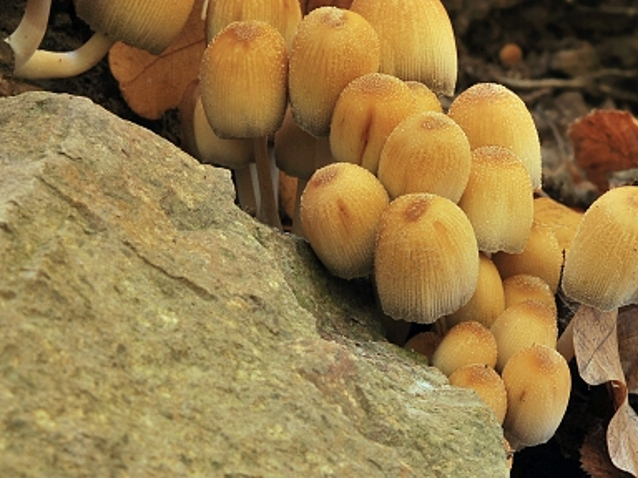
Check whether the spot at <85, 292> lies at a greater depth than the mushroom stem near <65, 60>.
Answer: no
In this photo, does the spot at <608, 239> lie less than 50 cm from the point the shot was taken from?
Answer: yes
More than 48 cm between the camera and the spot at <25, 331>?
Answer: no
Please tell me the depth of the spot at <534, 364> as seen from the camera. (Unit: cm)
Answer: approximately 27.6 cm
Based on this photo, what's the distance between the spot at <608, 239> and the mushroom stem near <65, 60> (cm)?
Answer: approximately 11.0 cm
